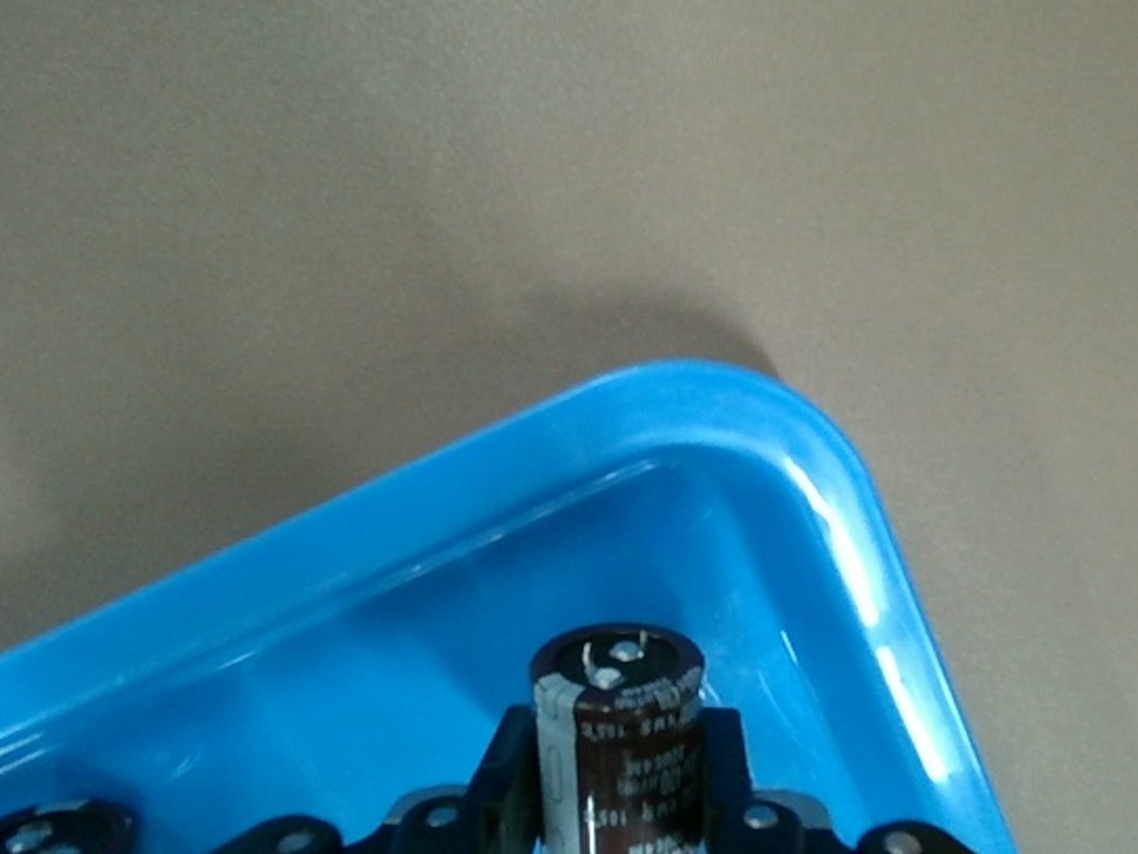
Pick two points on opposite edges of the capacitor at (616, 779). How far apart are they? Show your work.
Physical size ≈ 2.7 cm
Endpoints: (542, 779), (699, 779)
Size in pixels = 699 - 542 = 157 px
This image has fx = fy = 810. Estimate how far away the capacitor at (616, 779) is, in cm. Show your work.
Distance = focal length · physical size / size in pixels = 810 · 2.7 / 157 = 13.9 cm
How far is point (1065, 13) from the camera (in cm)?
15.2
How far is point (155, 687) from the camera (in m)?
0.144
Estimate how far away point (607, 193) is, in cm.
15.3
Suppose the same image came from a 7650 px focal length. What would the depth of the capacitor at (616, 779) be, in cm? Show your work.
Distance = focal length · physical size / size in pixels = 7650 · 2.7 / 157 = 131.6 cm
